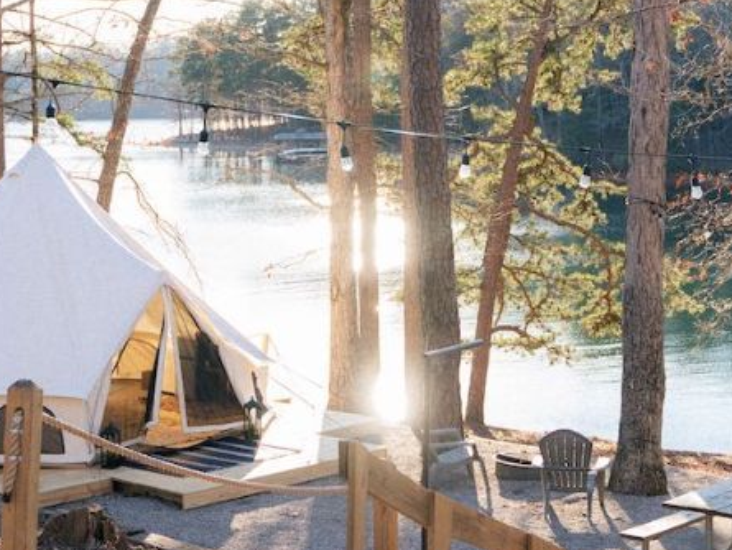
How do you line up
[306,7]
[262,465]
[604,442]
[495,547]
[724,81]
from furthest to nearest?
[306,7] → [604,442] → [724,81] → [262,465] → [495,547]

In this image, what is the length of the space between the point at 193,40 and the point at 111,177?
2057mm

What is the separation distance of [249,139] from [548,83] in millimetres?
40588

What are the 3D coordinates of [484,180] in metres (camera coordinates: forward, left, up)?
(18.32, -1.59, 1.27)

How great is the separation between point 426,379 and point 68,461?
9.02 feet

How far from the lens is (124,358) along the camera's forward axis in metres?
12.6

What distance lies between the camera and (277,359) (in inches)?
462

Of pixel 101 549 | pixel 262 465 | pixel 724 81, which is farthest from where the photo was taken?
pixel 724 81

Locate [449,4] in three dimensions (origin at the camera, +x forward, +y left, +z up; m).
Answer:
(18.61, -1.14, 3.69)

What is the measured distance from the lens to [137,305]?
35.4ft

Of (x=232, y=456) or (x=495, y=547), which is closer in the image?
(x=495, y=547)

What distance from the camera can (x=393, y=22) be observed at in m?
17.5

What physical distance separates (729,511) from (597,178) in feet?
35.0

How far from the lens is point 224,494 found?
9.62m

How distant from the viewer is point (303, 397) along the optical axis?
42.1ft

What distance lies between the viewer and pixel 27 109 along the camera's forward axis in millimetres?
18330

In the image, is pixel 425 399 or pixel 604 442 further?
pixel 604 442

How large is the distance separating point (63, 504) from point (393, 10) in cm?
976

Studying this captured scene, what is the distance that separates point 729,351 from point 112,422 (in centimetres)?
1841

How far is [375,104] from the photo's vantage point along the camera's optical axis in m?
22.1

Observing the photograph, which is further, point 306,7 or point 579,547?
point 306,7

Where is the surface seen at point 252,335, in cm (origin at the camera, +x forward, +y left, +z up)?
(1264, 105, -55)

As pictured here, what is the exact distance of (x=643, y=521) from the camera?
9525 mm
